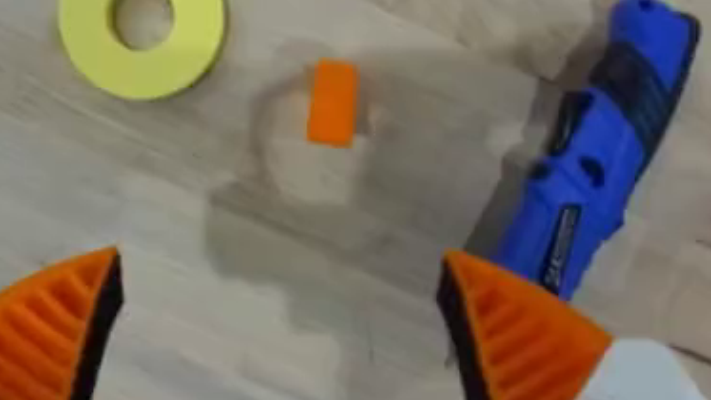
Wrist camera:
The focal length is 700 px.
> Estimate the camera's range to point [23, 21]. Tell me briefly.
The depth of point [23, 21] is 375 mm.
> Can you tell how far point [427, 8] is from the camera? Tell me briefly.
Along the camera's viewing axis, point [427, 8] is 395 mm out.
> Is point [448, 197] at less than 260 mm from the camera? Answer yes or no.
no
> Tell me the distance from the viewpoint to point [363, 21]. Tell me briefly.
From where the picture was taken, point [363, 21] is about 392 mm away.
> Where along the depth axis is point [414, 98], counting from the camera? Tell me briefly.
Seen from the camera, point [414, 98] lies at a depth of 401 mm.
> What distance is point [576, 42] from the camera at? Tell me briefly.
Relative to the camera, point [576, 42] sits at a depth of 405 mm.
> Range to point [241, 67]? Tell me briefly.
Point [241, 67] lies at roughly 390 mm from the camera.
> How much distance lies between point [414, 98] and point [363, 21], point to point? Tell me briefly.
The 3D distance between point [414, 98] and point [363, 21] comes to 51 mm.
